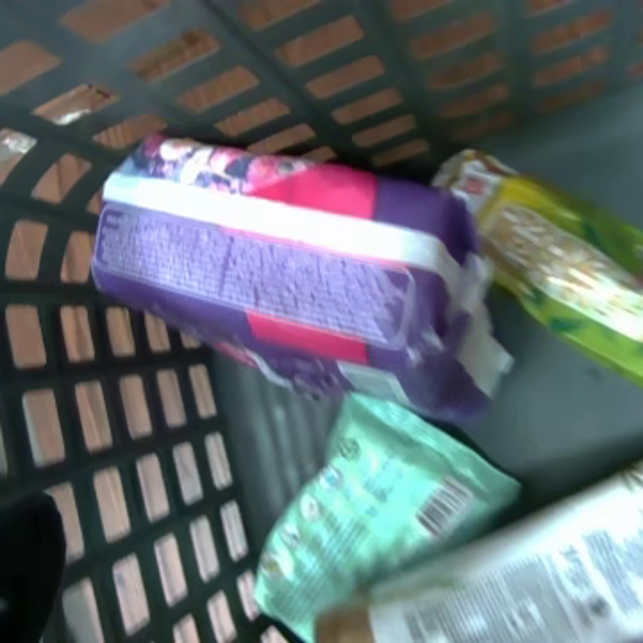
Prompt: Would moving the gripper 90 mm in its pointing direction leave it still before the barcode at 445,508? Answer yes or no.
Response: yes

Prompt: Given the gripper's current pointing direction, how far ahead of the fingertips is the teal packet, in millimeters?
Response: 127 mm

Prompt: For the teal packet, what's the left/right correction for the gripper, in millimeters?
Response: 24 mm right

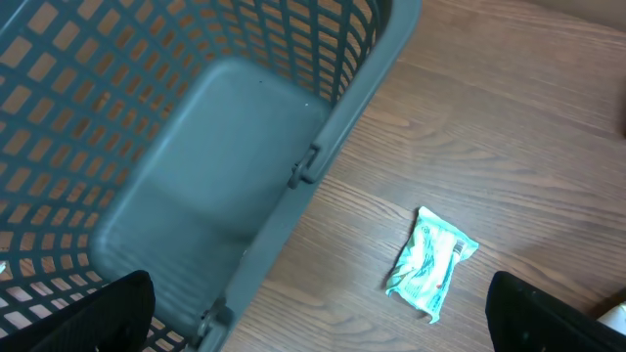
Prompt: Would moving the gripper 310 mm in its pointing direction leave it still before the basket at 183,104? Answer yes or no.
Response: yes

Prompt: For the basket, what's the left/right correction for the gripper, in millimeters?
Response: 194 mm left

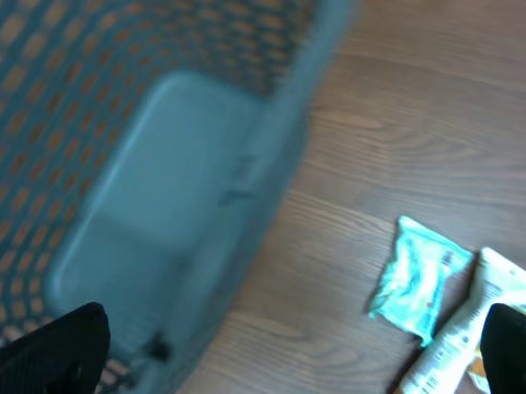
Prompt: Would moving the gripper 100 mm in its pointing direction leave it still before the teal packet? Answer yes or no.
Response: yes

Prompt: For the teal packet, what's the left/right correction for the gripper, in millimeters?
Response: 159 mm right

